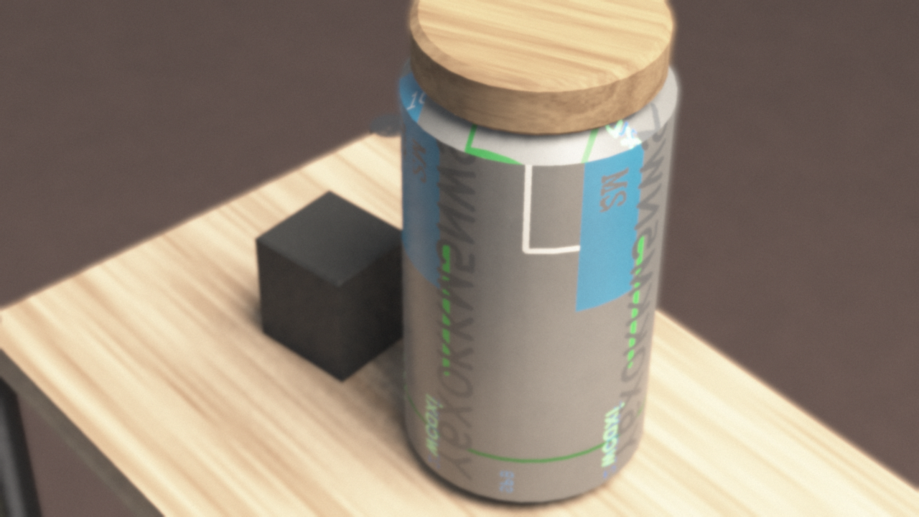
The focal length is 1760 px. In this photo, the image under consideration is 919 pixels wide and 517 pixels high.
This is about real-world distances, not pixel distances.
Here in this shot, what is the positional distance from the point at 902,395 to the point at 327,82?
1025mm

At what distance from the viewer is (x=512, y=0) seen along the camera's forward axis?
0.41 meters

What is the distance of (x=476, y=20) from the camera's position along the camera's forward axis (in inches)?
15.95

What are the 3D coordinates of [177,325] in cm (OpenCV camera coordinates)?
(-8.4, 2.0, 52.7)

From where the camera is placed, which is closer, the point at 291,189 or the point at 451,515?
the point at 451,515

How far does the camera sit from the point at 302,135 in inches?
103.11

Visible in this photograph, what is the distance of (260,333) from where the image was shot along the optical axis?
0.52 m

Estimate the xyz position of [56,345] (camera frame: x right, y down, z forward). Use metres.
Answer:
(-0.119, 0.026, 0.520)

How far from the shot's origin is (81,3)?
2.91 m

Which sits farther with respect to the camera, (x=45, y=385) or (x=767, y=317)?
(x=767, y=317)

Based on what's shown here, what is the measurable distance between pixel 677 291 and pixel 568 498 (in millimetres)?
1889

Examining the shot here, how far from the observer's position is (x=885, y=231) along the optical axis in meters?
2.45

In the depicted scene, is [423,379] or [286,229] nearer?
[423,379]

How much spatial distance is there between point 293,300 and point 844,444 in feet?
0.52

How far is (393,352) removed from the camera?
51.8cm

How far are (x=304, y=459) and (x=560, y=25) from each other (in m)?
0.15

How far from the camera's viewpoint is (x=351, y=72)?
9.030ft
